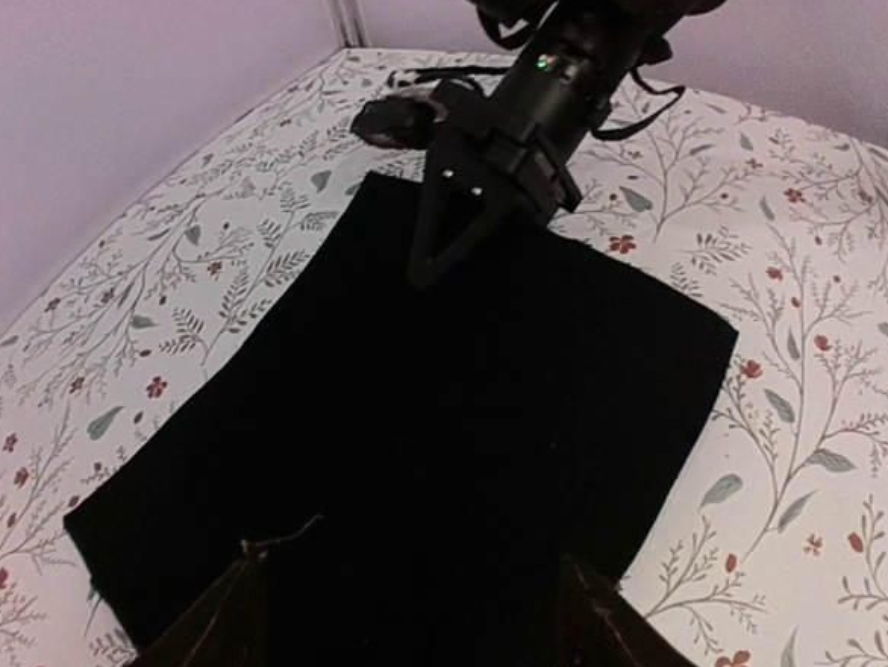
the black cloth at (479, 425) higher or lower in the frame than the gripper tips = higher
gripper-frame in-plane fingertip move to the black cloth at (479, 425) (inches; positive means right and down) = (1.3, 2.3)
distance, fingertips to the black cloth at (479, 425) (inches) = 6.0
